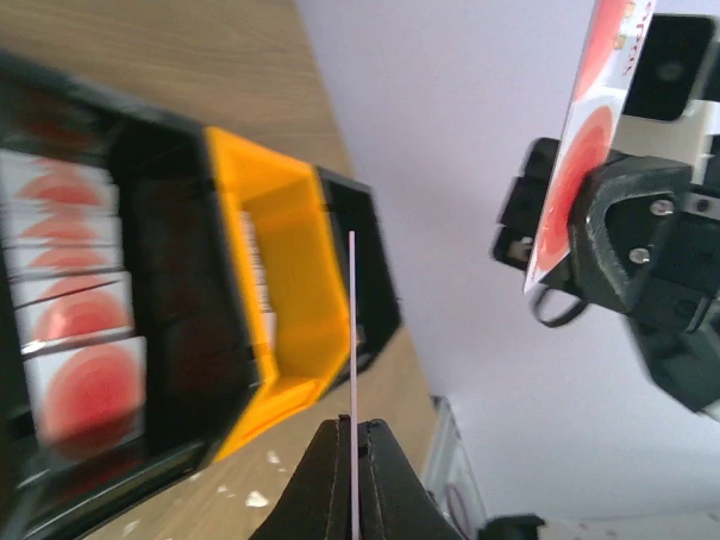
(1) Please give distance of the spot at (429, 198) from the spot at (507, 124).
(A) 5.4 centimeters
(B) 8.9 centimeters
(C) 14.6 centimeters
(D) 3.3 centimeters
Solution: (C)
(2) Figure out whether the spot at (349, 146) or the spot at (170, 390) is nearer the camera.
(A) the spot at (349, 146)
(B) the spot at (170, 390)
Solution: (B)
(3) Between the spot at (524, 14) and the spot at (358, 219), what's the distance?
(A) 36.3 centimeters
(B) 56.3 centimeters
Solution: (A)
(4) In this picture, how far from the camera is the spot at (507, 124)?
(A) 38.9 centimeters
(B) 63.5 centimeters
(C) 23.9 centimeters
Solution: (B)
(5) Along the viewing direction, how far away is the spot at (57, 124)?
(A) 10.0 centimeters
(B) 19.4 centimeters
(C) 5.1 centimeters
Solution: (B)
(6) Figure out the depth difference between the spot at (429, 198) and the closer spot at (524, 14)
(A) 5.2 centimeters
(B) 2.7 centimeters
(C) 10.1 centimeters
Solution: (C)
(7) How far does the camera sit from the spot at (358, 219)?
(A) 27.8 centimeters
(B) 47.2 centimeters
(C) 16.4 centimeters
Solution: (B)
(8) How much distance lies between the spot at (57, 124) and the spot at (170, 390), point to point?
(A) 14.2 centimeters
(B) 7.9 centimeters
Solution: (A)
